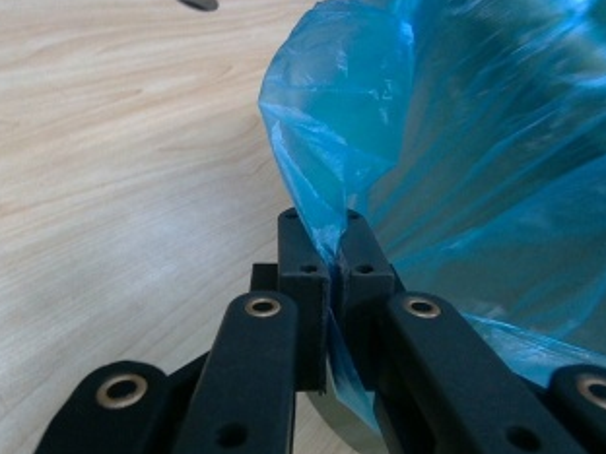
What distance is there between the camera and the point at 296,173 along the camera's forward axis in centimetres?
11.2

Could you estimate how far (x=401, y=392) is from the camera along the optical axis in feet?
0.241

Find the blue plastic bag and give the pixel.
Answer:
(488, 160)

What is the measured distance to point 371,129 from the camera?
126 mm

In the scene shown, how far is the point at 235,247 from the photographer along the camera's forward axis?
26.8cm

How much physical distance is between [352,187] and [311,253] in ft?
0.113

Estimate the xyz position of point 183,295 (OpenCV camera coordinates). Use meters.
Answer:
(-0.067, 0.039, 0.234)

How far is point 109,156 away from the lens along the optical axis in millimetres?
267

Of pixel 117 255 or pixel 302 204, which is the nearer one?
pixel 302 204

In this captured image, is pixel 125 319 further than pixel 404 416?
Yes

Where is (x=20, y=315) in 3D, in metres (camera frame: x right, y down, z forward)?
(-0.135, 0.042, 0.192)

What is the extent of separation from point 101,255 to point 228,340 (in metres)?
0.190

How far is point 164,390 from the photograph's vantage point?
5.7 centimetres

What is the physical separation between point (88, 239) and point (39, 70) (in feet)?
0.476

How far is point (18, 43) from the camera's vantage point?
29.0cm

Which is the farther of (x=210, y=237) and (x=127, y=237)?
(x=210, y=237)

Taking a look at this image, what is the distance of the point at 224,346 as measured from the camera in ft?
0.209

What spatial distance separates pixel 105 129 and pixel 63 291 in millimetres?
123
